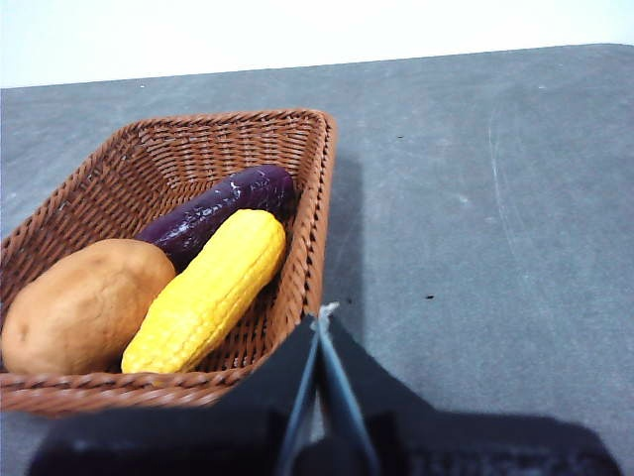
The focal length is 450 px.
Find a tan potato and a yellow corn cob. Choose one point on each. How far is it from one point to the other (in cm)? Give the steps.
Tan potato: at (71, 322), depth ≈ 21.8 cm
Yellow corn cob: at (196, 309), depth ≈ 23.2 cm
Offset across the image ≈ 5.7 cm
Depth offset = 23.2 - 21.8 = 1.4 cm
Total distance = √(offset across the image² + depth offset²) = √(5.7² + 1.4²) = 5.9 cm
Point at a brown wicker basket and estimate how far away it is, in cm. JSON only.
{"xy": [155, 164], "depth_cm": 40.8}
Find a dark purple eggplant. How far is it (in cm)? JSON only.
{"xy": [263, 187], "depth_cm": 33.2}
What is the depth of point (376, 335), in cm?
27.5
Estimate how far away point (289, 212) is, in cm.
36.0
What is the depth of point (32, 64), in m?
0.713
